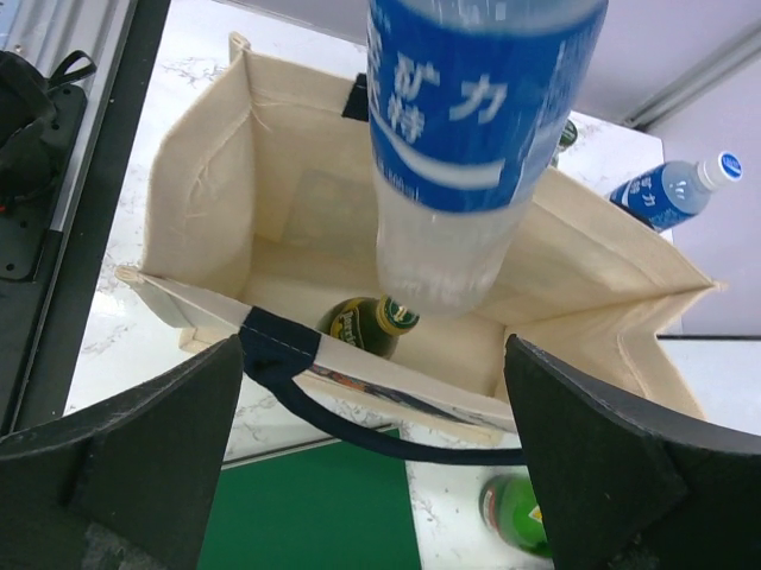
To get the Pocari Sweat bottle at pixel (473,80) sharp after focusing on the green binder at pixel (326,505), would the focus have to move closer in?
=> Yes
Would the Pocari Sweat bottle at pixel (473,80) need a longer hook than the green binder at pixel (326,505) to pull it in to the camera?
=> No
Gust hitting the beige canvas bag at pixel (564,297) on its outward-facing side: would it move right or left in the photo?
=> Left
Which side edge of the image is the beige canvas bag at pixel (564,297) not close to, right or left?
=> Left
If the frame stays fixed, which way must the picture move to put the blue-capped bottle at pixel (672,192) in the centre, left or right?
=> Left
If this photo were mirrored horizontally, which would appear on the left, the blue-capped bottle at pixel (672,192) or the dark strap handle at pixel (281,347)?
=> The blue-capped bottle
